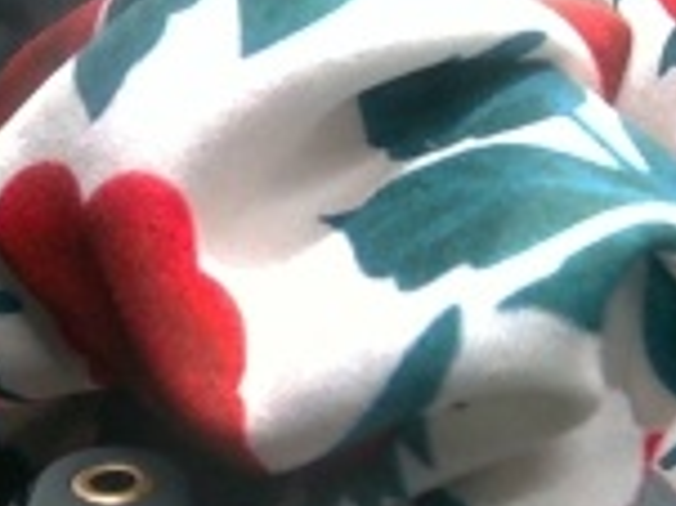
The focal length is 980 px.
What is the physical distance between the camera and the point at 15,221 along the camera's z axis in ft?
0.257

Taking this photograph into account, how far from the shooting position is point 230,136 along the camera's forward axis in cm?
7.5

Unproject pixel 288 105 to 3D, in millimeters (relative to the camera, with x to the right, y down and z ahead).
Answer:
(-4, -11, 76)

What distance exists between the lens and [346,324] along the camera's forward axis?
0.070 metres

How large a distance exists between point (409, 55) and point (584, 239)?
2.0 cm

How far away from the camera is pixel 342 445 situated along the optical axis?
0.069 metres

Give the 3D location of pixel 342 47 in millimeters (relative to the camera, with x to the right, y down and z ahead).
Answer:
(0, -16, 76)

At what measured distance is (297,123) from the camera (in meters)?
0.076

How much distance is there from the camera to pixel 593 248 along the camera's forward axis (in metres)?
0.067

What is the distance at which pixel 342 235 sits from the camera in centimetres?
7.4

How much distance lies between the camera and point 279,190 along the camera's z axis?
0.076 m

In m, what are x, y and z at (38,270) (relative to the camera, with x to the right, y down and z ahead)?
(-0.025, 0.002, 0.079)

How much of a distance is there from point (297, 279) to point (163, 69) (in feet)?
0.069

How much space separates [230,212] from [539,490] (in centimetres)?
3.0

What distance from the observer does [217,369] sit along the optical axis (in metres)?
0.072
